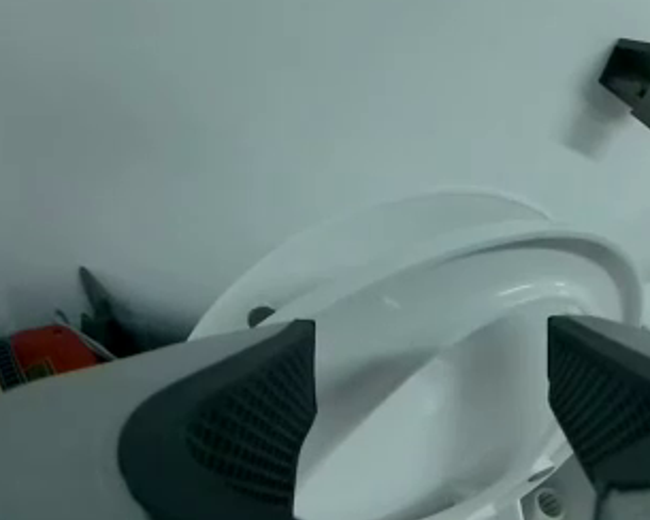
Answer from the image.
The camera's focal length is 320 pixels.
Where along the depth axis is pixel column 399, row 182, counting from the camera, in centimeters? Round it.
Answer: 50 cm
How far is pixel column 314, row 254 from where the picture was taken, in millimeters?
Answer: 174 mm
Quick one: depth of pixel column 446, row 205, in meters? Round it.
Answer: 0.17 m
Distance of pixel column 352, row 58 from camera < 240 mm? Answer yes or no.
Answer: No
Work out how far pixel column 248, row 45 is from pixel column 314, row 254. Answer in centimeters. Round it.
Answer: 34 cm
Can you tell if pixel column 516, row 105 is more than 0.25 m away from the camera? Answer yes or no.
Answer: Yes
